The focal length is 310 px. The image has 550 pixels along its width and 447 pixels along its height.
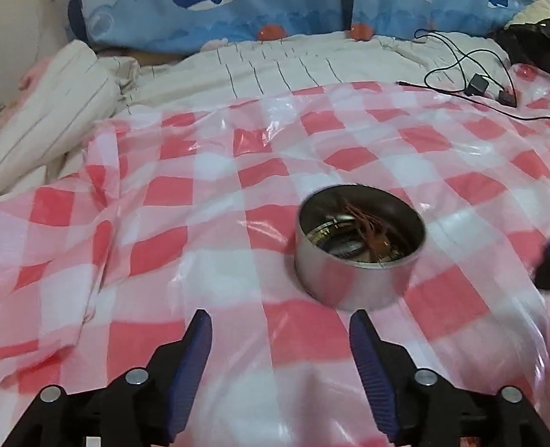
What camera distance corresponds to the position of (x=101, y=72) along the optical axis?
54.1cm

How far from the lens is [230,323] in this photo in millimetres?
191

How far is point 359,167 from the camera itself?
341 millimetres

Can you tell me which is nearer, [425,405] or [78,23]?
[425,405]

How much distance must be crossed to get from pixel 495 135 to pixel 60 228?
57.6 cm

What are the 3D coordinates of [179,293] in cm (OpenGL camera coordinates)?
(-7.0, -5.0, -21.3)

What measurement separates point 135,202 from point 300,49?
620 mm

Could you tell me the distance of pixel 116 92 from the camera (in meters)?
0.57

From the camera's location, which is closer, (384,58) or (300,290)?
(300,290)

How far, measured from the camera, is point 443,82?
571 millimetres

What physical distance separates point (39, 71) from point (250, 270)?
669mm

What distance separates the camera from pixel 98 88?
523 millimetres

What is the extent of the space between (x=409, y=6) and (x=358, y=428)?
0.97 meters

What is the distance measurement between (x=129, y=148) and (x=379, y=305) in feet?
1.34

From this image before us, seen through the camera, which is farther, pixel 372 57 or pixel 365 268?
pixel 372 57

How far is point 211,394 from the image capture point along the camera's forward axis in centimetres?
15.8

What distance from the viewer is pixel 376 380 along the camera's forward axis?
83 millimetres

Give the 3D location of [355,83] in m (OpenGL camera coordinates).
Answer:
(0.142, 0.251, -0.501)

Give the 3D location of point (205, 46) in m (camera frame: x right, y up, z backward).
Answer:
(-0.192, 0.494, -0.745)

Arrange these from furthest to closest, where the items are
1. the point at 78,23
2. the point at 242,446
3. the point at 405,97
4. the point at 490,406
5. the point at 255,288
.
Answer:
the point at 78,23 > the point at 405,97 > the point at 255,288 > the point at 242,446 > the point at 490,406

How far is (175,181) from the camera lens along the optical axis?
36.1cm

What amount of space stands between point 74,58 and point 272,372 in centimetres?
71.6

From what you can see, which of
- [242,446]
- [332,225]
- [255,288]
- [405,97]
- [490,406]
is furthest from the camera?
[405,97]
